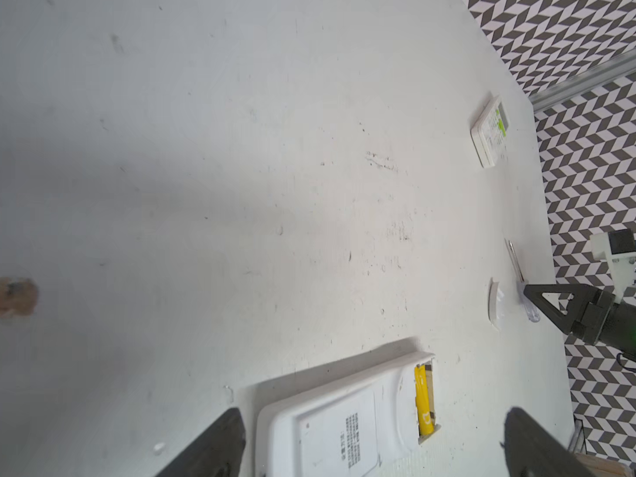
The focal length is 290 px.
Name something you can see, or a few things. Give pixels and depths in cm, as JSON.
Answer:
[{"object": "remote control", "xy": [327, 428], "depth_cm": 14.8}]

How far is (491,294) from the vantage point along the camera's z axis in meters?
0.334

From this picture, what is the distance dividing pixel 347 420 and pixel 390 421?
0.038 m

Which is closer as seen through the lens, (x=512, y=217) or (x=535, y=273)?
(x=512, y=217)

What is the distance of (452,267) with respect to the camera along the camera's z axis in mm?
285

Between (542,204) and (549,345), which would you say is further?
(542,204)

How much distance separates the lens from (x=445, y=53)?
0.356 m

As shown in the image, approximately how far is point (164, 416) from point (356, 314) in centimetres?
11.3

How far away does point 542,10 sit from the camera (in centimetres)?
45.2

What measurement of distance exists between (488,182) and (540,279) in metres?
0.246

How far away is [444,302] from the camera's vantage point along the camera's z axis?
26.3 cm

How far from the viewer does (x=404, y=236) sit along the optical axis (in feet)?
0.791

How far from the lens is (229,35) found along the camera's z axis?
6.80 inches

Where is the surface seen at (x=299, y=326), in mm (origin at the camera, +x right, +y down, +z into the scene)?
(-9, 47, 167)

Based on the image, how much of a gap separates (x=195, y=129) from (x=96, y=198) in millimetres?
49

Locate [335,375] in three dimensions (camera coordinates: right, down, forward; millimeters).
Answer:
(12, 79, 176)

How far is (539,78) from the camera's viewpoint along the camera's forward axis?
0.599 m
